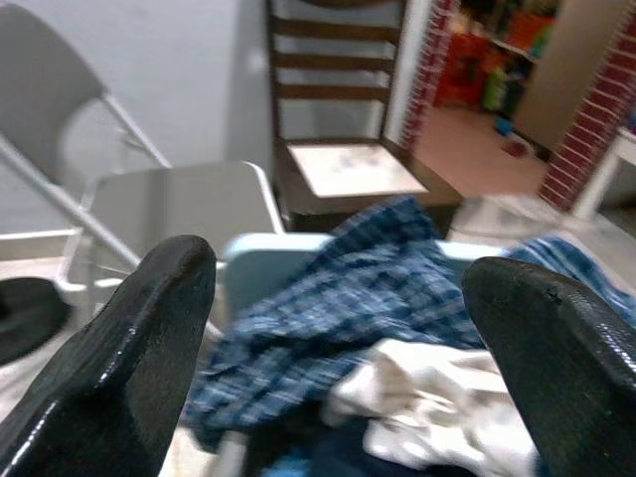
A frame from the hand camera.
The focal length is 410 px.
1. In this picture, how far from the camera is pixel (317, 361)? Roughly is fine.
11 inches
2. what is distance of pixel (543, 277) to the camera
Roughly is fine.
3 inches
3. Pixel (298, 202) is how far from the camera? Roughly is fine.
34 inches
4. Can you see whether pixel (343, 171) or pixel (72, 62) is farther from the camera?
pixel (343, 171)
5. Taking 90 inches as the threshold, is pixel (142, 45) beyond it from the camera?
nope
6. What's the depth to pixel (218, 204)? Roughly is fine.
33 inches
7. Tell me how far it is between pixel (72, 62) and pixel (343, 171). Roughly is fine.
24 inches
